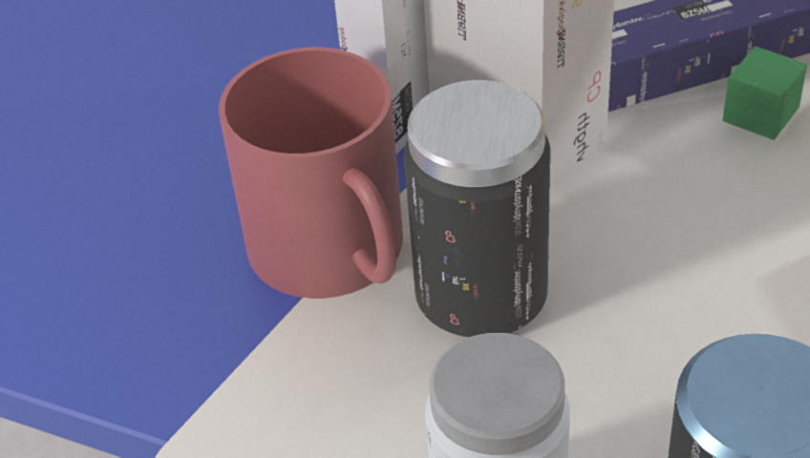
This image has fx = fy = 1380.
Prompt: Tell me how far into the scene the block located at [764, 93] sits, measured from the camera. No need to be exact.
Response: Approx. 82cm.

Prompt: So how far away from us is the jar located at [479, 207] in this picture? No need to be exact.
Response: Approx. 67cm.

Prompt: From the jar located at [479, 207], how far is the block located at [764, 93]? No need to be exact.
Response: Approx. 25cm.

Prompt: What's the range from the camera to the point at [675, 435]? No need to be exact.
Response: Approx. 58cm.

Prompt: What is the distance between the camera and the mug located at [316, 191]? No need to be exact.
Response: Approx. 71cm.

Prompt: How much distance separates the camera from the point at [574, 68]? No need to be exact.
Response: Approx. 78cm.

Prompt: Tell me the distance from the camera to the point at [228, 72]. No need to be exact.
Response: Approx. 92cm.

